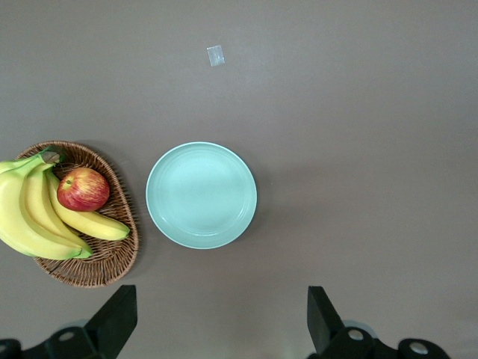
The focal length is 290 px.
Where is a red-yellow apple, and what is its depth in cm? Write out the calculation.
Pixel: (84, 190)
Endpoints: (83, 167), (83, 211)
Span in pixels = 211 - 167 = 44 px
True span ≈ 7.1 cm
Depth = focal length * true span / span in pixels = 290 * 7.1 / 44 = 46.8 cm
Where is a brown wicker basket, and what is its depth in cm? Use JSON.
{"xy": [112, 259], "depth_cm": 55.6}
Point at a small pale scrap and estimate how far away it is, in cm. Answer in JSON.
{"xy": [216, 57], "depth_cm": 48.9}
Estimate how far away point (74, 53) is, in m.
0.48
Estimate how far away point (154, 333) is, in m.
0.61
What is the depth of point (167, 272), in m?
0.57
